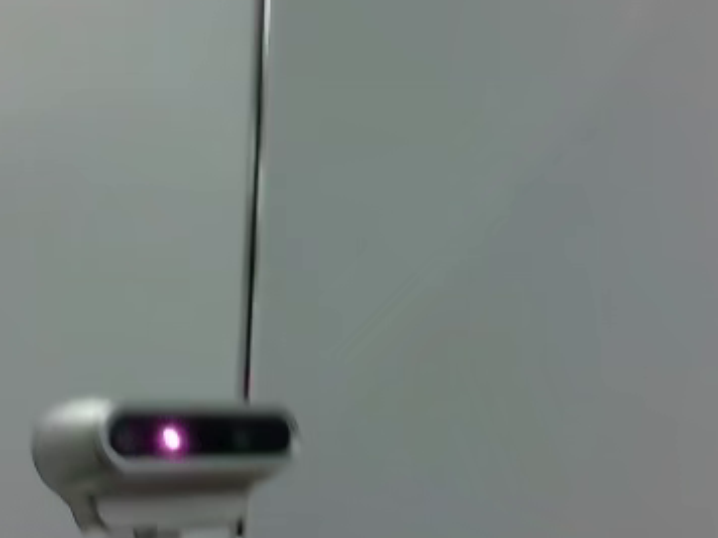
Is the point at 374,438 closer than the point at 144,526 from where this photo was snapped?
No

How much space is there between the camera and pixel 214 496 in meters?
0.511

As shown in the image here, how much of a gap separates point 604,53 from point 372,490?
1.146 ft

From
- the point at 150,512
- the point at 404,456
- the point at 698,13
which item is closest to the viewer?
the point at 150,512

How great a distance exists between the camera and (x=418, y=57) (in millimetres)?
834

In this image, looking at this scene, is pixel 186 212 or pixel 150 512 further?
pixel 186 212

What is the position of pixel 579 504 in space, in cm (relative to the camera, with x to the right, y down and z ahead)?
(13.6, 14.5, 74.8)

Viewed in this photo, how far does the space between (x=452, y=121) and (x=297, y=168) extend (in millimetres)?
111

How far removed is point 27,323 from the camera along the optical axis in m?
0.737

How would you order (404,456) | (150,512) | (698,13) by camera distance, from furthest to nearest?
1. (698,13)
2. (404,456)
3. (150,512)

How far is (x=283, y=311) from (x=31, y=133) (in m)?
0.196

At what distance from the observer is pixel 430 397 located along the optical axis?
2.477 ft

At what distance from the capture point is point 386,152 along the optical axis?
807mm

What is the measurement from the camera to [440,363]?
76.4 centimetres

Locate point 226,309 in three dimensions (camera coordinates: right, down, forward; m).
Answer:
(-0.082, 0.025, 0.755)

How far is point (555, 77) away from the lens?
2.776 feet

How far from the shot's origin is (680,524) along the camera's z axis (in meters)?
0.756

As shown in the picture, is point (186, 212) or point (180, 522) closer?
point (180, 522)

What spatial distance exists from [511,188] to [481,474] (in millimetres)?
194

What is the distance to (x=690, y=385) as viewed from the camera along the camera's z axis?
78.7 centimetres

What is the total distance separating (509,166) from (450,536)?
250mm

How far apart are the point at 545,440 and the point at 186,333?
0.232 m

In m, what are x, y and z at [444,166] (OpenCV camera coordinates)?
(0.056, -0.068, 0.810)
